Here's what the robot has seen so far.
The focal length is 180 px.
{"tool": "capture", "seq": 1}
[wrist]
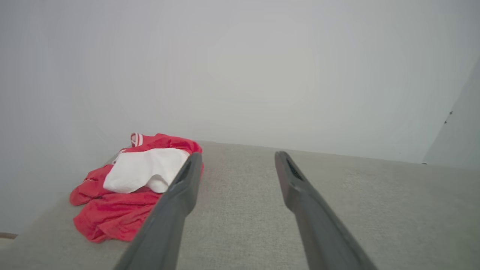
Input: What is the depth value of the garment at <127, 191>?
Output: 10.0 inches
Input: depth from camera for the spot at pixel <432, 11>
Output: 18.9 inches
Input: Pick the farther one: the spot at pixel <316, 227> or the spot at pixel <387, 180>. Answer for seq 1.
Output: the spot at pixel <387, 180>
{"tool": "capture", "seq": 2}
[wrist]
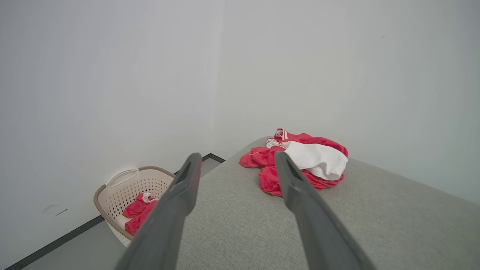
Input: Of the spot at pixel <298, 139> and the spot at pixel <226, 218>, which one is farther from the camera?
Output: the spot at pixel <298, 139>
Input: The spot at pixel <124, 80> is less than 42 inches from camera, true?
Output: yes
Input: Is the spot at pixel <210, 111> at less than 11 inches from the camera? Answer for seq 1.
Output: no
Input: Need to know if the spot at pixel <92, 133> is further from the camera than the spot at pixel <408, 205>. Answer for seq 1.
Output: yes
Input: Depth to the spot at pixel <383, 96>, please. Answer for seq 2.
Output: 21.8 inches
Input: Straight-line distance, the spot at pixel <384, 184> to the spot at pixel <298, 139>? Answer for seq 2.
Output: 8.5 inches
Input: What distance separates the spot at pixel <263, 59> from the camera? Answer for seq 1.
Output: 21.2 inches
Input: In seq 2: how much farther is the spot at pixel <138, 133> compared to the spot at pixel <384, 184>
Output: 9.6 inches
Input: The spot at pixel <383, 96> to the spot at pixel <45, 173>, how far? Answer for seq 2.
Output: 38.7 inches
